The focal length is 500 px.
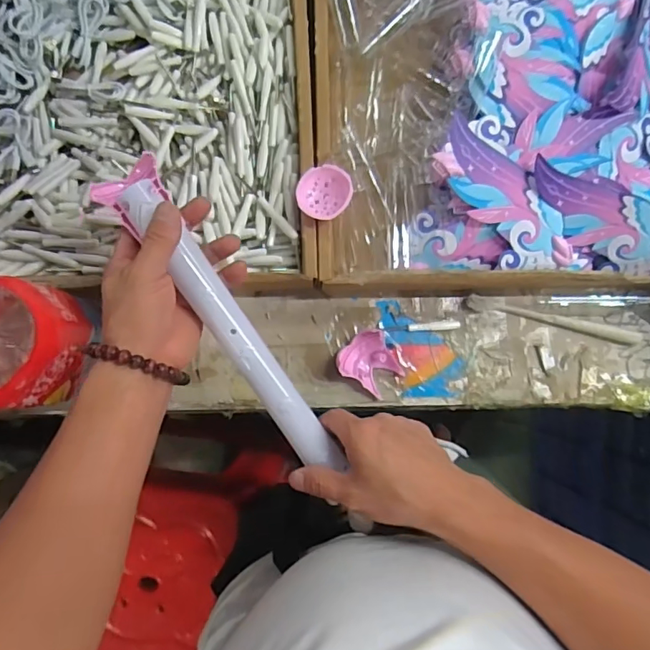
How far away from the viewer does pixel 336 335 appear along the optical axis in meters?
0.514

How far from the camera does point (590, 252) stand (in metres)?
0.491

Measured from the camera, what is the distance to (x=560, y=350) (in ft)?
1.692

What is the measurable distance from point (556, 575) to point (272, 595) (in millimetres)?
192

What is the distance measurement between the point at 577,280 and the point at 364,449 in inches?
10.87

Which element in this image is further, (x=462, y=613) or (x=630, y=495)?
(x=630, y=495)

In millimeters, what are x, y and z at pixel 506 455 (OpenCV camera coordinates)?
(432, 311, 1202)

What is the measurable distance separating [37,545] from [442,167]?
412 millimetres

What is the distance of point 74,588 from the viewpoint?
0.932 ft

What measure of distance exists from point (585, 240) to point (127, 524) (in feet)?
1.504

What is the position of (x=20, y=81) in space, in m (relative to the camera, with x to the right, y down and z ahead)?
(-0.302, -0.241, 0.501)

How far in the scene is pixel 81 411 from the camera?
32.4cm

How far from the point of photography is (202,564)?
2.470 ft

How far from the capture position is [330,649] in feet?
0.894

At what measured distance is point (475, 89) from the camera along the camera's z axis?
1.524 ft

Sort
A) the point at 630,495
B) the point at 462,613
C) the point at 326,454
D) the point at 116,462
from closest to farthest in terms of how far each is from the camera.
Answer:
the point at 462,613
the point at 116,462
the point at 326,454
the point at 630,495

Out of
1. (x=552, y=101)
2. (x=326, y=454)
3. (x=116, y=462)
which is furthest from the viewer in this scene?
(x=552, y=101)

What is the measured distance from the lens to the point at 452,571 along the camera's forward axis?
32.4cm

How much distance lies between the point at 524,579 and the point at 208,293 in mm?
285

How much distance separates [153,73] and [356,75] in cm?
20.1

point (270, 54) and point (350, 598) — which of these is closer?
point (350, 598)

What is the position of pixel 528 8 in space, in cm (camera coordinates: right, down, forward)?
(18.6, -29.0, 46.2)

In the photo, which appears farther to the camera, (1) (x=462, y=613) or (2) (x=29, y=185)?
(2) (x=29, y=185)
